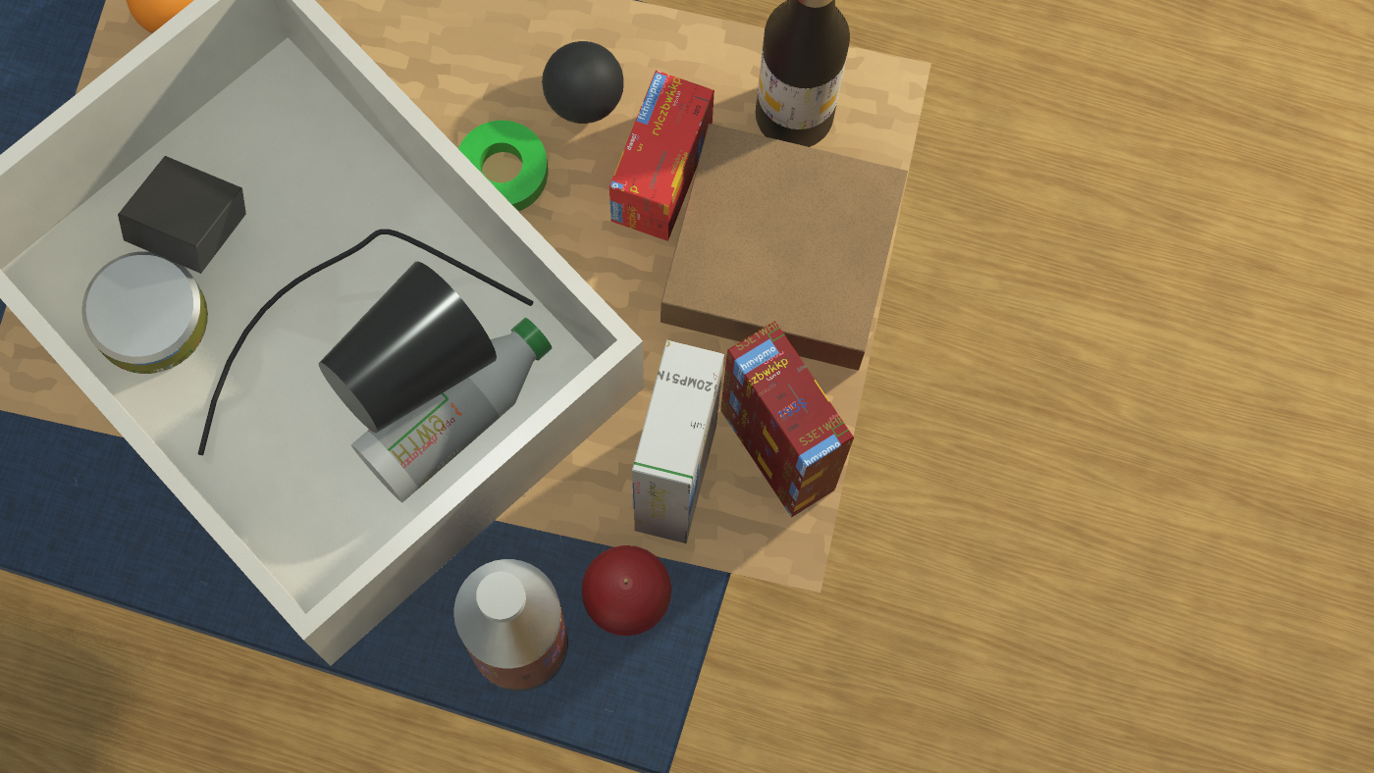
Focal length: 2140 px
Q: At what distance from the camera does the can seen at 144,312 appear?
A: 5 ft
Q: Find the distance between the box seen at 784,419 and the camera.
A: 5 ft
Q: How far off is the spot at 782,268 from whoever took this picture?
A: 5 ft
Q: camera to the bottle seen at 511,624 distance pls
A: 4 ft
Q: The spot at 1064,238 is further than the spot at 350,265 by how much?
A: 3 ft
